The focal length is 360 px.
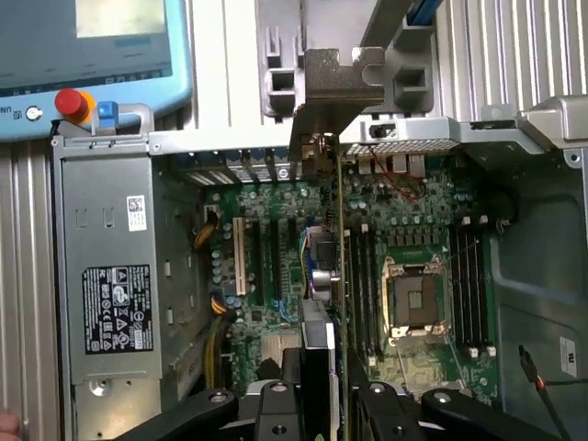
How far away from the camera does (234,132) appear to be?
264mm

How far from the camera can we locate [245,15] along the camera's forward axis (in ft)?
1.461

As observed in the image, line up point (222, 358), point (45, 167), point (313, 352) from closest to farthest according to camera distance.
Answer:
point (313, 352) → point (222, 358) → point (45, 167)

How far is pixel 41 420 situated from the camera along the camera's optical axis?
41.5 centimetres

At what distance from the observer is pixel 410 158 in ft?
1.272

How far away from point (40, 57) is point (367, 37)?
0.362m

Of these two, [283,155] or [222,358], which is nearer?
[283,155]

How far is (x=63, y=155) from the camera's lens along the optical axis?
260mm

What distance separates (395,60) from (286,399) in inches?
17.41

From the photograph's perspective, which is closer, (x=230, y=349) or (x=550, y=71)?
(x=230, y=349)

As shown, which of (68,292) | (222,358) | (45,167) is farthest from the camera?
(45,167)

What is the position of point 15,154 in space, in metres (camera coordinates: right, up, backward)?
(-0.334, 0.084, -0.429)

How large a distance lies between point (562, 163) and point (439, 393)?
0.871 feet

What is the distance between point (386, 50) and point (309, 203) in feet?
0.694

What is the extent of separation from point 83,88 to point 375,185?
1.119ft

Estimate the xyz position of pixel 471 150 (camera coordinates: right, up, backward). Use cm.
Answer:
(17.7, 7.4, -35.6)

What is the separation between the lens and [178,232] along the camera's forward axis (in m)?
0.329

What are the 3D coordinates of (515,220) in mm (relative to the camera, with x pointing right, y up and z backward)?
(229, 5, -369)

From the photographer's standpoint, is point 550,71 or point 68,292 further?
point 550,71

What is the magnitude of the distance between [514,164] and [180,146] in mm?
298

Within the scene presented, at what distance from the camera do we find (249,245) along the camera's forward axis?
16.21 inches

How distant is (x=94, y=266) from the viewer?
0.261 m

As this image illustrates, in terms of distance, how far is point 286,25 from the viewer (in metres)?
0.437
